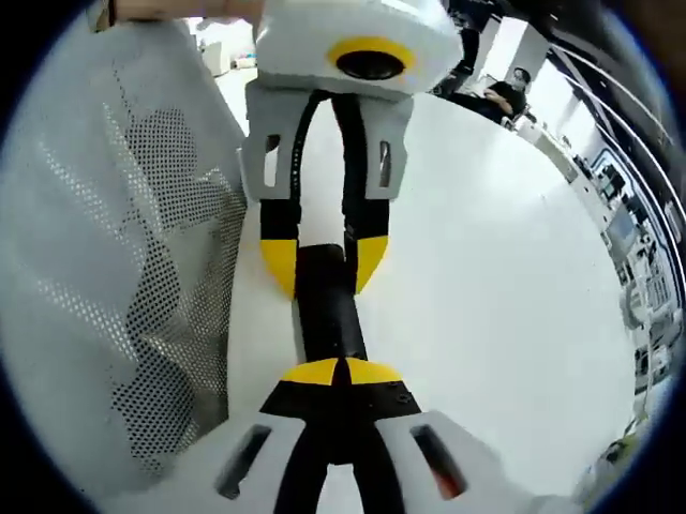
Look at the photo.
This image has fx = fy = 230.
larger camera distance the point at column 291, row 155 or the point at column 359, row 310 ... the point at column 359, row 310
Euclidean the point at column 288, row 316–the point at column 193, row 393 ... 9.3 cm
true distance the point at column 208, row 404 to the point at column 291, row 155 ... 16.3 cm
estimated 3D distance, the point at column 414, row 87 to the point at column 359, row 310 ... 14.2 cm
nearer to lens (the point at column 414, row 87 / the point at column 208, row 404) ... the point at column 414, row 87
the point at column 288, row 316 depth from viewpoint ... 14.7 cm
